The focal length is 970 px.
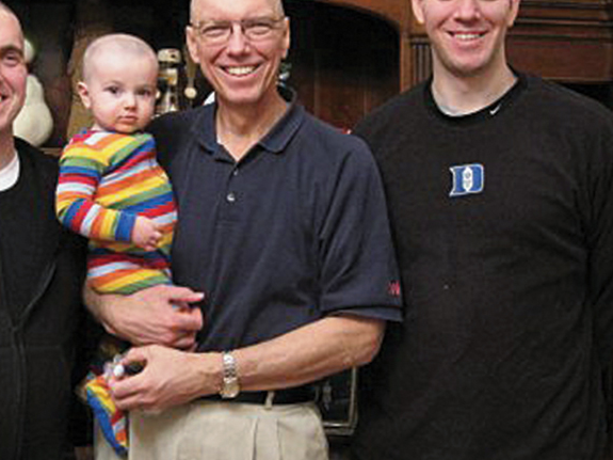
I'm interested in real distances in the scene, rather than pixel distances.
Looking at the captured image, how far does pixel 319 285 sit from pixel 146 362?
31cm

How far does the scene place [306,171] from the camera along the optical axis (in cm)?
160

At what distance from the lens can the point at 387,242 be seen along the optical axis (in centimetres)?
162

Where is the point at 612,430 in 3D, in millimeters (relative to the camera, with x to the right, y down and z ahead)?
(798, 526, 2598)

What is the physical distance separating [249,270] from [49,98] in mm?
1233

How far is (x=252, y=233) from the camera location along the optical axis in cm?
157

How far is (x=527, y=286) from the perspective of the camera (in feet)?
5.45

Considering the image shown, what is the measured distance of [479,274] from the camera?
1.65 m

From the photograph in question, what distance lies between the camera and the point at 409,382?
5.53 ft

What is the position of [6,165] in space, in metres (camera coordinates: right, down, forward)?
(-0.50, -0.11, 1.58)

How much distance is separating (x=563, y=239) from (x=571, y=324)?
0.49 ft

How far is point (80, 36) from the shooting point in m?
2.47

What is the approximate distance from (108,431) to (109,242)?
12.5 inches

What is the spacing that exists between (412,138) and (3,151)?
0.70 m

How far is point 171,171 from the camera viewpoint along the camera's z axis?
167 cm

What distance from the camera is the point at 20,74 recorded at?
5.14 ft

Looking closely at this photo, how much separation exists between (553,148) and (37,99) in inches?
51.9

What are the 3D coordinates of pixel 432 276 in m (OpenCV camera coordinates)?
(0.21, 0.08, 1.67)
